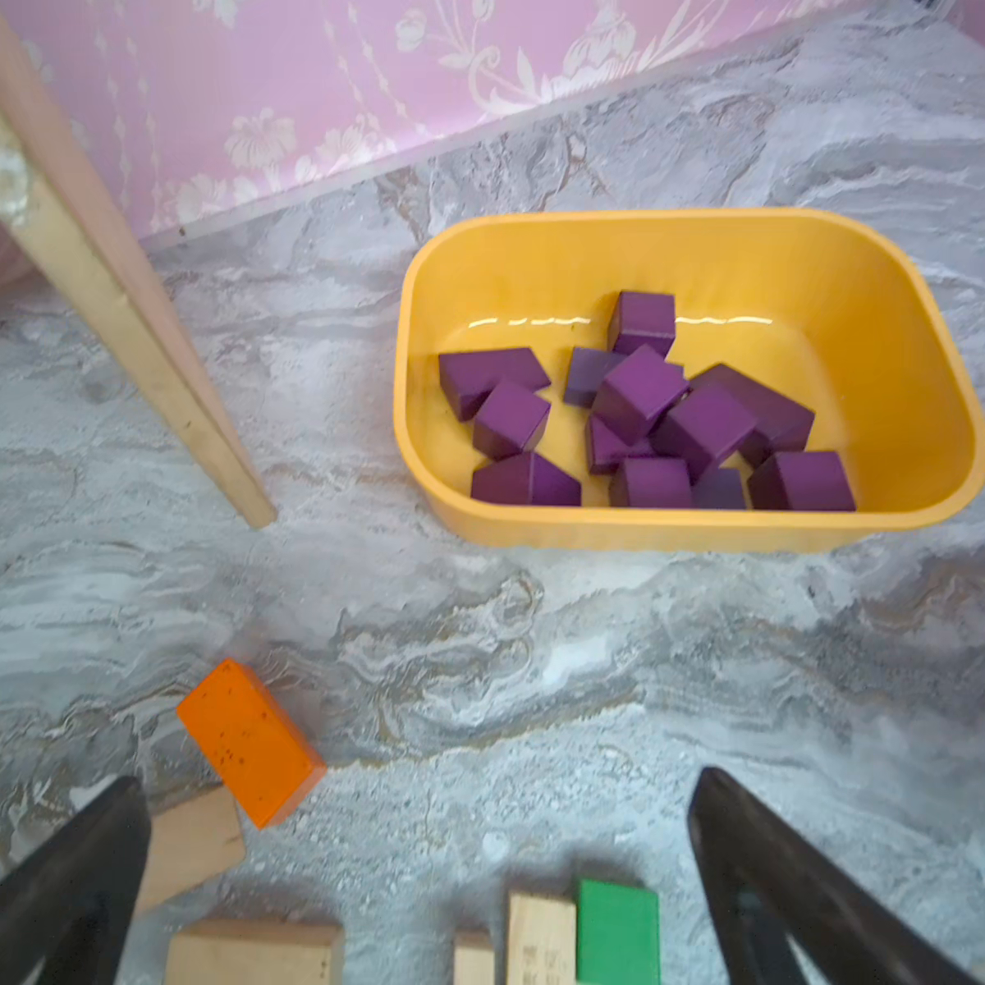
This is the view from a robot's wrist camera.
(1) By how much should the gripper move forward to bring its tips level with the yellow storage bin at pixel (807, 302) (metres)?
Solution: Still 0.255 metres.
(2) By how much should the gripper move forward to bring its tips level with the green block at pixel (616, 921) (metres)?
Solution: Still 0.051 metres.
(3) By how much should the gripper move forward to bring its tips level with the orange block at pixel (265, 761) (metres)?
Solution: Still 0.089 metres.
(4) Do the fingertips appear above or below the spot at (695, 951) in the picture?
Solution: The fingertips appear above the spot at (695, 951) in the picture.
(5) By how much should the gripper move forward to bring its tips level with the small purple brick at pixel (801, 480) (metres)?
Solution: Still 0.167 metres.
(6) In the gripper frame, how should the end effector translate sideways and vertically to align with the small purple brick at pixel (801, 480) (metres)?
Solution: Move 0.177 metres right and 0.026 metres down.
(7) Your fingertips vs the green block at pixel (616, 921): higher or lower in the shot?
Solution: In the shot, the fingertips appear higher than the green block at pixel (616, 921).
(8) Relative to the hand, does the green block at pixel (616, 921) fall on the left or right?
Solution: I'd say right.
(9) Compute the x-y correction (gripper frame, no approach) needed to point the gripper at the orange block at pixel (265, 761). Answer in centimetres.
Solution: It's 6.2 centimetres left and 10.5 centimetres down.
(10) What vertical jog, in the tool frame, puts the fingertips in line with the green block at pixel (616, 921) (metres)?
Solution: The gripper should go 0.139 metres down.
